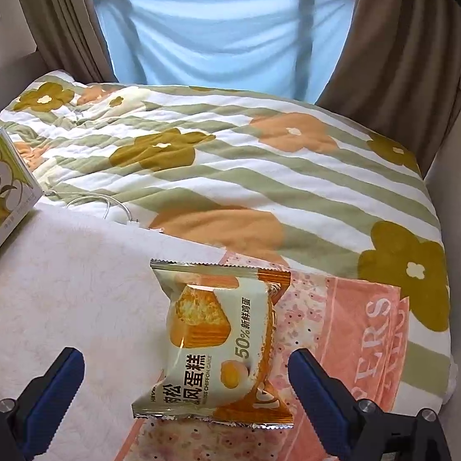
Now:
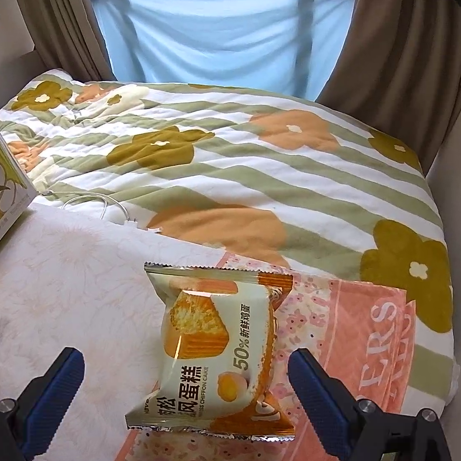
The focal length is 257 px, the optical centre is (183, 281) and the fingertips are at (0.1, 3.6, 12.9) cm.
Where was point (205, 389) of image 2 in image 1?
[208, 377]
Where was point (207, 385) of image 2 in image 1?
[210, 373]
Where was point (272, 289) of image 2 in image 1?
[270, 284]
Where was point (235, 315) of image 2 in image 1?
[236, 308]
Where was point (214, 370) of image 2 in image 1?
[217, 358]
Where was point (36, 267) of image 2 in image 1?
[43, 265]
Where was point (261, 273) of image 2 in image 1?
[260, 270]
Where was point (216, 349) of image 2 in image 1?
[219, 339]
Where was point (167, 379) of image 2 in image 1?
[173, 367]
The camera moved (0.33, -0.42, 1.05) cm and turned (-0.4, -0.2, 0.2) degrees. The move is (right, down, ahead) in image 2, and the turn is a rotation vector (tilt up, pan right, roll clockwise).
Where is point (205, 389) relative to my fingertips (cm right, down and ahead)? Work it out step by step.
Same point in image 1: (208, 377)
Lens distortion: too large to triangulate
Depth by eye ≈ 12.7 cm
Right of the camera ≈ 1.1 cm
Down from the camera ≈ 5.7 cm
From the fingertips = (right, down, depth) − fingertips = (1.1, 5.7, 12.7) − (0.1, 3.6, 12.9) = (1.0, 2.1, -0.2) cm
Between the fingers? no
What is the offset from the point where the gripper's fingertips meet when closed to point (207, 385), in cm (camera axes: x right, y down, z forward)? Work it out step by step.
Same point in image 1: (210, 373)
Lens distortion: too large to triangulate
Depth by eye ≈ 12.7 cm
Right of the camera ≈ 1.3 cm
Down from the camera ≈ 5.5 cm
From the fingertips = (right, down, depth) − fingertips = (1.3, 5.5, 12.7) − (0.1, 3.6, 12.9) = (1.2, 1.9, -0.2) cm
Between the fingers? maybe
